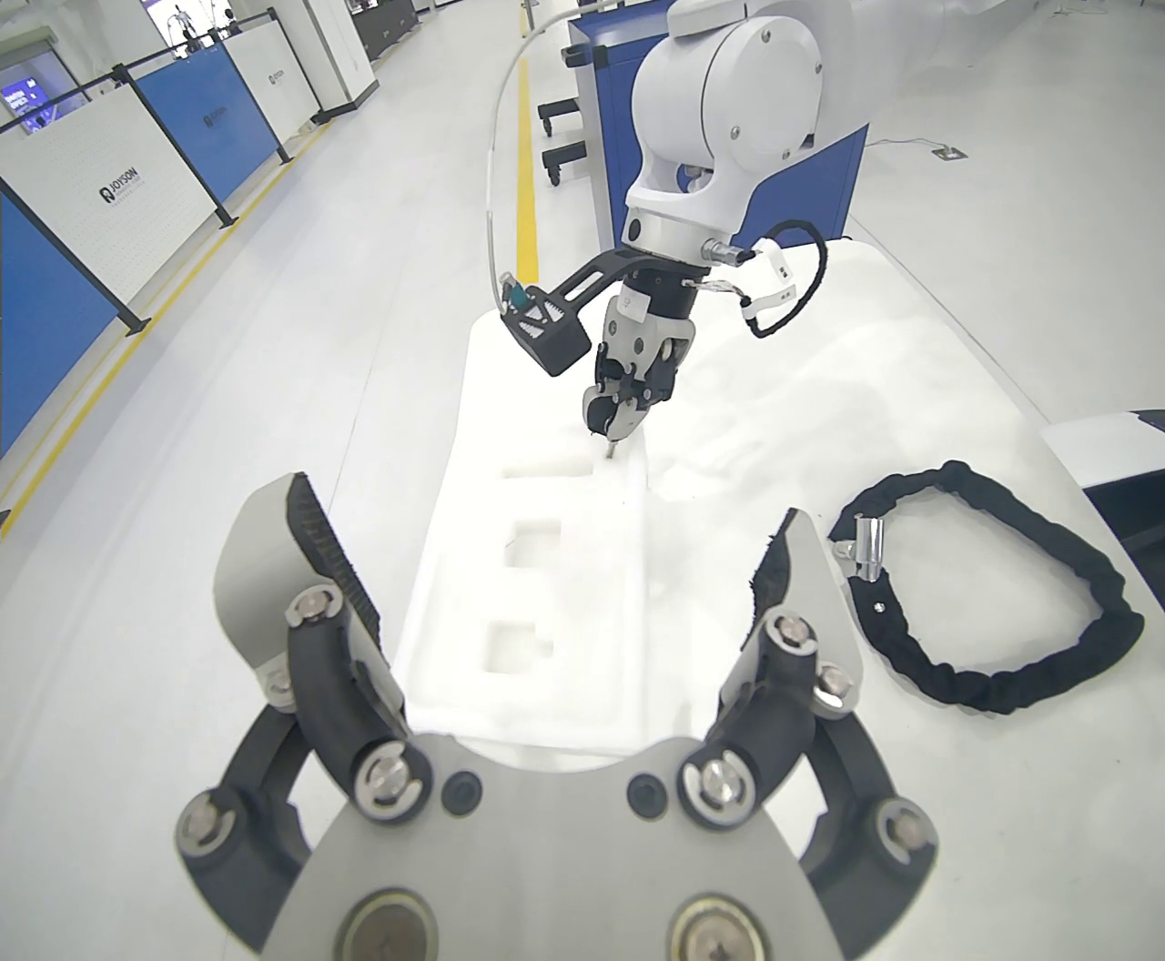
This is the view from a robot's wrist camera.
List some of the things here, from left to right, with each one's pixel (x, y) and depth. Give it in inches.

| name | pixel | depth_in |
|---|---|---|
| blue partition panel | [202, 99] | 128.7 |
| white partition panel | [263, 55] | 155.2 |
| white foam tray | [524, 624] | 14.2 |
| blue tool cabinet | [609, 48] | 32.3 |
| blue partition panel | [818, 189] | 41.2 |

